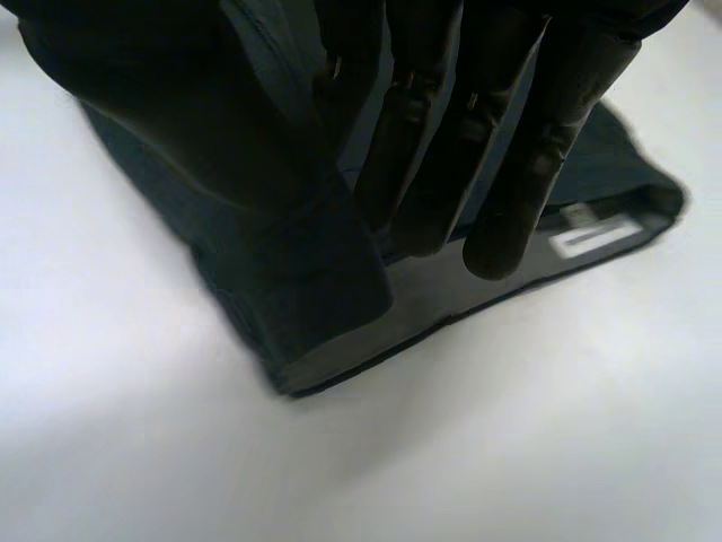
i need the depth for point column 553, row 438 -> I'd say 8.5 in.
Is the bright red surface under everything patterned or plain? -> The surface is plain, but it is white rather than bright red.
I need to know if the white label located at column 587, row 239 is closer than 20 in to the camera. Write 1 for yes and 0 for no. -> 1
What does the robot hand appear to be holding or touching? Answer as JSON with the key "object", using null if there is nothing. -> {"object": "dark garment"}
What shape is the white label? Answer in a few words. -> A long, thin rectangle
